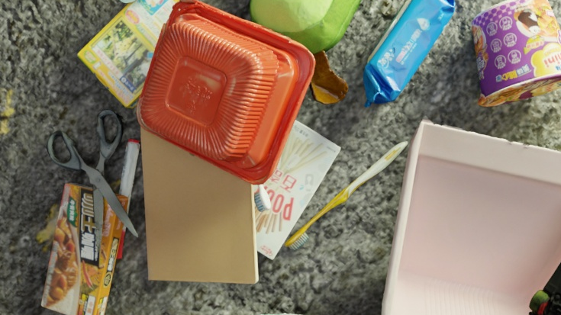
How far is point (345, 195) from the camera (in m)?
0.828
